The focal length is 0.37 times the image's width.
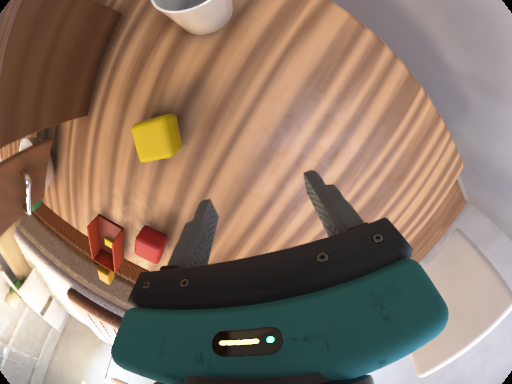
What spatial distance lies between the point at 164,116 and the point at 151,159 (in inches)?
2.50

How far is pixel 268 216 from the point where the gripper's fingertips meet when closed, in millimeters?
197

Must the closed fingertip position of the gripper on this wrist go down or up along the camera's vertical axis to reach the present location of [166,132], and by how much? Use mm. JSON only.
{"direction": "up", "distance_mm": 82}

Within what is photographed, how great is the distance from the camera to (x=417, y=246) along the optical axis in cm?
153.2

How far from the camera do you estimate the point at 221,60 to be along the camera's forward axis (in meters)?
0.219

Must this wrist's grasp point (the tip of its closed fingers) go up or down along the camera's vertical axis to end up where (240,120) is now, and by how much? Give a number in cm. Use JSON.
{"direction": "up", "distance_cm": 10.8}

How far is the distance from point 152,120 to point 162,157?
5.4 centimetres

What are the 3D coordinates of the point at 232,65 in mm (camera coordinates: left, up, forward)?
(33, 179, 223)

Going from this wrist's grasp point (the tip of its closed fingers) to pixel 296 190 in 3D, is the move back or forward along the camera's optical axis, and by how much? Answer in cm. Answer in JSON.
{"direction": "forward", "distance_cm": 16.7}

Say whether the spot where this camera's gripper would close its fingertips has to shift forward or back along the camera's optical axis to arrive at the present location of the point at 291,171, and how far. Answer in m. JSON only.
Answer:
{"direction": "forward", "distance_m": 0.150}

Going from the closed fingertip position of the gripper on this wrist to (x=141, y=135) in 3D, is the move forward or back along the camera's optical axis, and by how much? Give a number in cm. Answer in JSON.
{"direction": "forward", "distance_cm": 6.5}

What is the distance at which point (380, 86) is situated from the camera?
230mm

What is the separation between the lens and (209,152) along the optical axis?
0.284 meters

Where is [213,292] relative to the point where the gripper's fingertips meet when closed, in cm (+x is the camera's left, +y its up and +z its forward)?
(1.6, -3.0, -9.7)

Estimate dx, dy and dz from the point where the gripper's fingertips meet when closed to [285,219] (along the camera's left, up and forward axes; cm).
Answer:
(-5.3, -4.9, 19.5)

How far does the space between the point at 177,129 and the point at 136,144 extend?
65 millimetres

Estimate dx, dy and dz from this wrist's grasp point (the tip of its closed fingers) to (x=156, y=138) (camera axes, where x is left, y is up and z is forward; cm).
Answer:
(13.6, 7.5, 6.9)

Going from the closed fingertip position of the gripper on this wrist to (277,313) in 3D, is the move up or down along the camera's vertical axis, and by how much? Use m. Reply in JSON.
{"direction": "down", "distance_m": 0.029}

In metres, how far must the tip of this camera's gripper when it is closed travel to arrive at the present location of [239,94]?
0.171

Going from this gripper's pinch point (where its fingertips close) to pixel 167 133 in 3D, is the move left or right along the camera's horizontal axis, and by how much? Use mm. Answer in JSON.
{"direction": "left", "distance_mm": 120}
